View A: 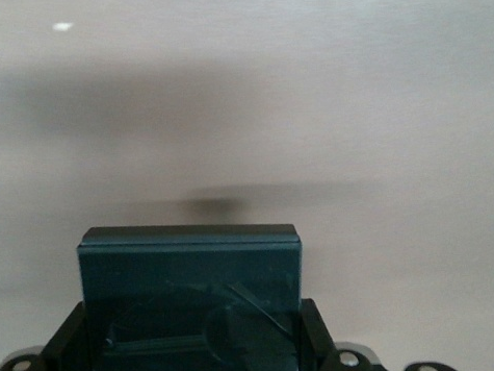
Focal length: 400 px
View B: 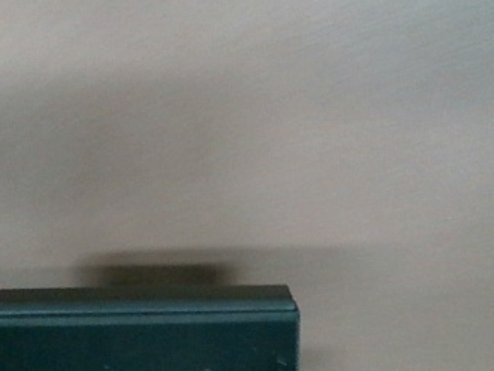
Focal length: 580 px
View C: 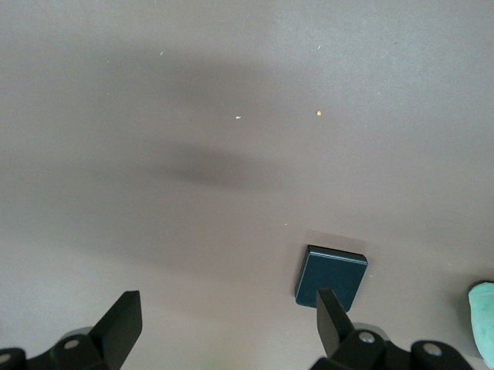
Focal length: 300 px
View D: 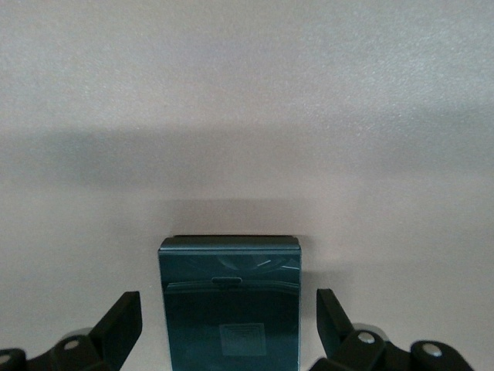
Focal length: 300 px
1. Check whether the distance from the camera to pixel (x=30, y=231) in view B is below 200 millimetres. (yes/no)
yes
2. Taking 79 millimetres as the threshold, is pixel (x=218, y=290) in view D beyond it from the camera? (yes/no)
yes
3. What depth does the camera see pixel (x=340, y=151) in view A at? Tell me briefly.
Close to 175 millimetres.
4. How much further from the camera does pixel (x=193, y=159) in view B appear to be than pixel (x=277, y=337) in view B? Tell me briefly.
Approximately 33 millimetres.
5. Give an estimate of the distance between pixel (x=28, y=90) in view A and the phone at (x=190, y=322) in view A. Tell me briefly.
Straight line: 111 millimetres.
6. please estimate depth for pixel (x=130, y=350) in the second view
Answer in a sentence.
Its depth is about 120 millimetres.
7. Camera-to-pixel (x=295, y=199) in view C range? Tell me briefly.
Somewhere near 339 millimetres.
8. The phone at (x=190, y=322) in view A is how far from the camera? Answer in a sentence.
It's roughly 136 millimetres from the lens.
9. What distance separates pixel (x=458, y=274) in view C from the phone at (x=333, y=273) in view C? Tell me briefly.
Around 149 millimetres, point to point.
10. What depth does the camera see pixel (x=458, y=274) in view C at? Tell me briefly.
Approximately 353 millimetres.
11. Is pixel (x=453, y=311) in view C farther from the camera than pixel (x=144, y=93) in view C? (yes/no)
yes
